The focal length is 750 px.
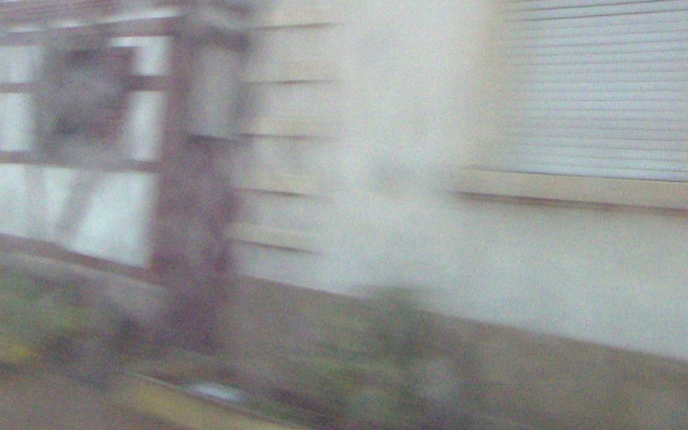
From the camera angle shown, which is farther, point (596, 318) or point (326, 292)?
point (326, 292)

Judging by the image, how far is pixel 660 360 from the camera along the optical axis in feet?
12.5

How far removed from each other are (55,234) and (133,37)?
6.42ft

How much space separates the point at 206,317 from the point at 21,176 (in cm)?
285

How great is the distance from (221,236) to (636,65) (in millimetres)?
3342

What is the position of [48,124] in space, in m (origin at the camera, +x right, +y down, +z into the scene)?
(-2.92, -0.86, 7.27)

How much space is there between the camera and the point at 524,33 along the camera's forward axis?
4.48m

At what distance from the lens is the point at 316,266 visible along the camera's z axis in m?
5.04

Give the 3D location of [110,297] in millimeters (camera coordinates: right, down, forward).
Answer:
(-2055, 698, 6512)

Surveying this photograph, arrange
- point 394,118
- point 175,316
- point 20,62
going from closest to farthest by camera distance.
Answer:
1. point 394,118
2. point 175,316
3. point 20,62

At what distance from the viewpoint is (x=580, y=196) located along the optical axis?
4.05 metres

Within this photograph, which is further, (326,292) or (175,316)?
(175,316)

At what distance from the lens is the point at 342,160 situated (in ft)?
16.5

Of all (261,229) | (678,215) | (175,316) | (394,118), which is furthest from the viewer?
(175,316)

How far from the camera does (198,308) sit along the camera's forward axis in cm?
602

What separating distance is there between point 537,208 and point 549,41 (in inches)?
37.0

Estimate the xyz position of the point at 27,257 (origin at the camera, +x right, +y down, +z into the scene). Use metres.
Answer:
(-3.09, 0.40, 7.18)

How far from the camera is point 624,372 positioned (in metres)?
3.90

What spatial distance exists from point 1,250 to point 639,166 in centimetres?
586

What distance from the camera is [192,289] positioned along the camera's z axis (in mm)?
6144

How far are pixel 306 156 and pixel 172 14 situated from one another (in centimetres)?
215

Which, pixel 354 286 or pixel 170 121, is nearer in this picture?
pixel 354 286

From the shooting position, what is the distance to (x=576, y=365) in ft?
13.2
